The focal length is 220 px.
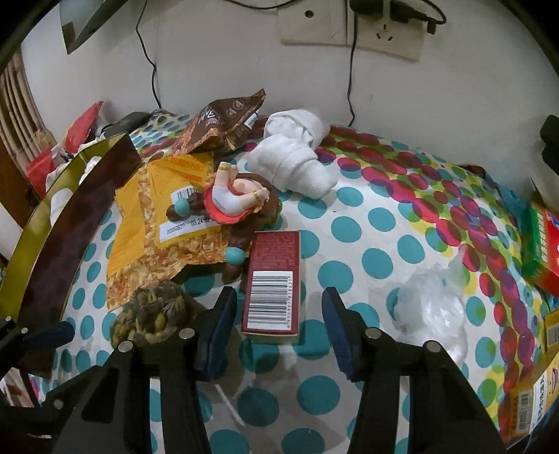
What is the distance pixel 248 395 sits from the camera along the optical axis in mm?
99

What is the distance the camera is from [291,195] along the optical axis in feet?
0.616

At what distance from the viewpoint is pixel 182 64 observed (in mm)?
262

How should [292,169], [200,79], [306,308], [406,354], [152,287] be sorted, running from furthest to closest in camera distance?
1. [200,79]
2. [292,169]
3. [306,308]
4. [152,287]
5. [406,354]

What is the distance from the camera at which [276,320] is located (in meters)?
0.099

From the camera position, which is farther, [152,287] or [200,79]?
[200,79]

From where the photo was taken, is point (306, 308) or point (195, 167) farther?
point (195, 167)

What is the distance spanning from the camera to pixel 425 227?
15.4 centimetres

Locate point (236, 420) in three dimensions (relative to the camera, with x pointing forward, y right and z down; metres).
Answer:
(0.090, -0.025, 0.107)

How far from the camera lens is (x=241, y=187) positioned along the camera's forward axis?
0.116 meters

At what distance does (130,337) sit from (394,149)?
0.305 m

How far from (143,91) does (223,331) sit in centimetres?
54.2

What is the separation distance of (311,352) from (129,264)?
0.132 metres

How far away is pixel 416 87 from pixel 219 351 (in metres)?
0.306

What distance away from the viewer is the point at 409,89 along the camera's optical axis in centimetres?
17.5

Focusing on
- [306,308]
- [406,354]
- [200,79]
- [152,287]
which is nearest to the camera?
[406,354]

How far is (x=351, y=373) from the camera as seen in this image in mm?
62

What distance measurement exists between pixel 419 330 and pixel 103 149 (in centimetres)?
44.3

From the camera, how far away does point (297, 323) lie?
0.097 metres

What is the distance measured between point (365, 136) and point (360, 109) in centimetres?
3.7

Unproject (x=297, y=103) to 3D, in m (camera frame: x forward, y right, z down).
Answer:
(0.263, 0.026, -0.191)

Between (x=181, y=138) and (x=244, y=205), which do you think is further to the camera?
(x=181, y=138)

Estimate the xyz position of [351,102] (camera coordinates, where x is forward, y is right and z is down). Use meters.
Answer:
(0.229, 0.094, -0.175)
